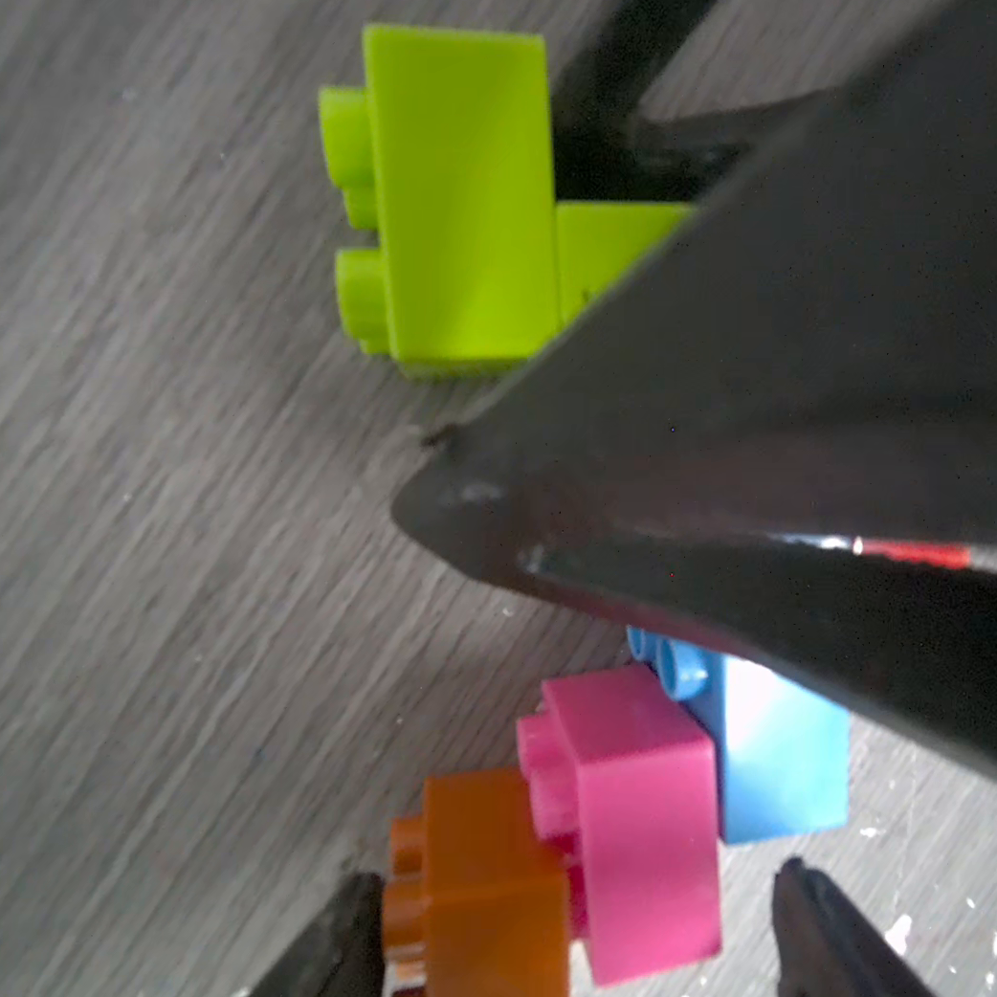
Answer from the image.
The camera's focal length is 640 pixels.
### How far off are the gripper fingertips from the orange brick at pixel 496,948, in mm? Roughly is fine.
18 mm

### Estimate how far the pink brick at pixel 633,821 sits to the left or right of the gripper tips. Report lengths in mm. Roughly is fine.
Right 8 mm

### Which way in the onboard image, up or down, gets the tool pointing at the pink brick at pixel 633,821?
A) up
B) down
A

